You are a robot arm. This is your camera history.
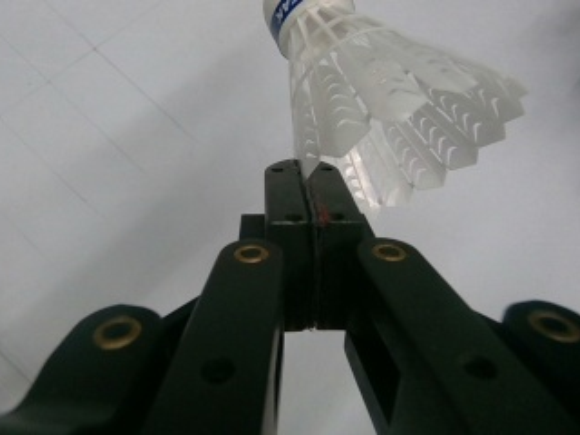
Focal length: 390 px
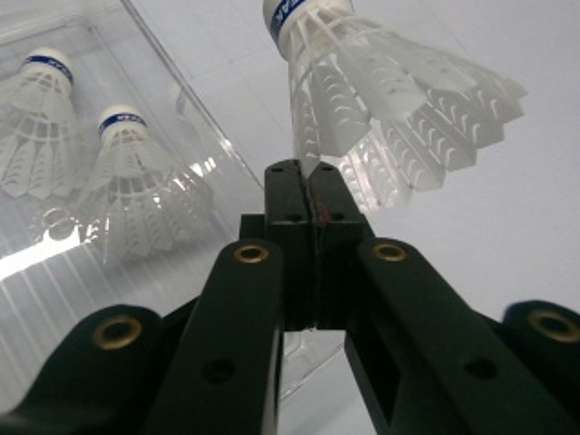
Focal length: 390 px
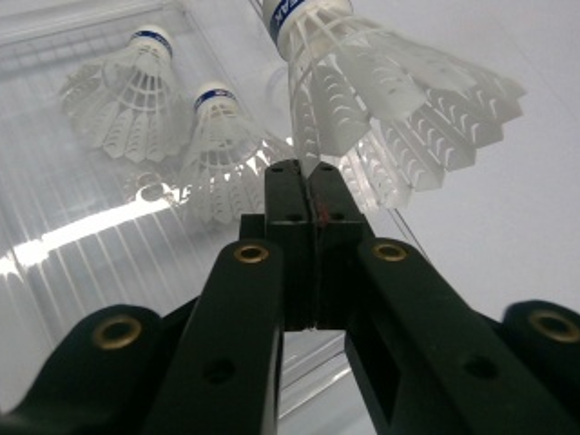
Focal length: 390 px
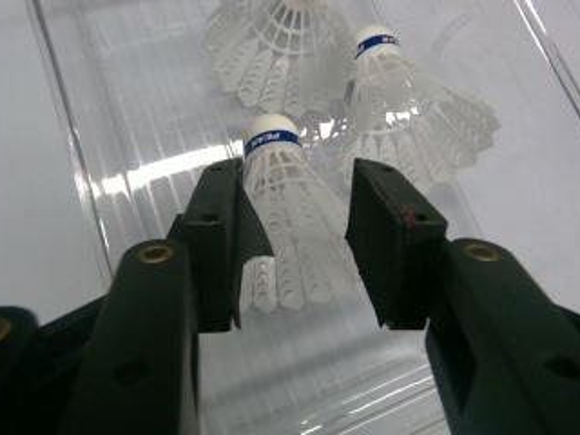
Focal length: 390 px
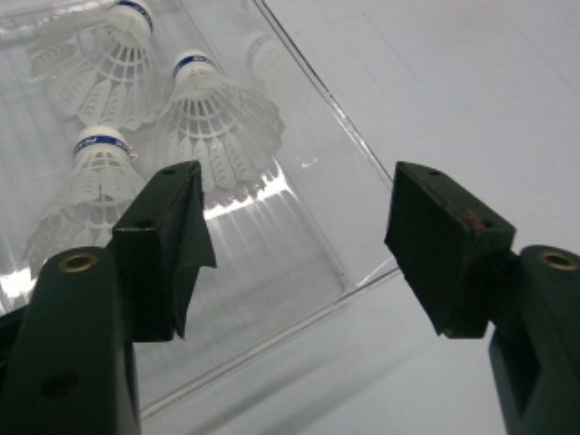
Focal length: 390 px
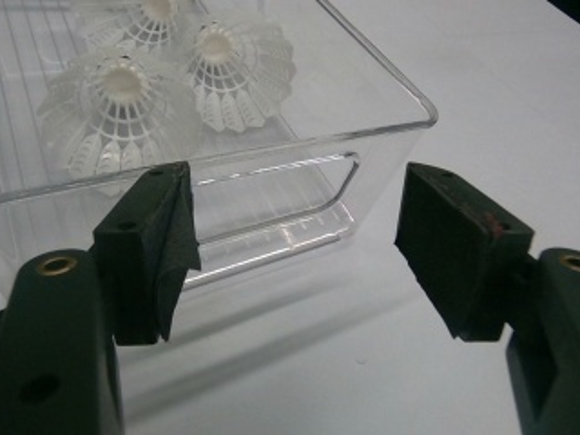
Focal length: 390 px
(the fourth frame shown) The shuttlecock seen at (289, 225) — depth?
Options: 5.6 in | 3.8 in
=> 5.6 in
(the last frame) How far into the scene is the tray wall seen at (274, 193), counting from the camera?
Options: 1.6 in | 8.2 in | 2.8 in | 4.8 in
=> 8.2 in
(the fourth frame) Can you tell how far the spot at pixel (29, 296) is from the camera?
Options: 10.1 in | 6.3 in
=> 6.3 in
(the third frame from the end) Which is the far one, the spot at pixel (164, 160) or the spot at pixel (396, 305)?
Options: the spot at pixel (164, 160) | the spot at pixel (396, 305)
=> the spot at pixel (164, 160)
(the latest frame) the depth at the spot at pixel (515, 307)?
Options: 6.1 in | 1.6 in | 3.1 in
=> 3.1 in
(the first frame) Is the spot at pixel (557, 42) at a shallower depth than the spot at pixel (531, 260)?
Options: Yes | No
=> No
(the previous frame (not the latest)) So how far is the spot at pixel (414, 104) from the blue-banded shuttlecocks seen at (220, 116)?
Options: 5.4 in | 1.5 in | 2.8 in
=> 5.4 in
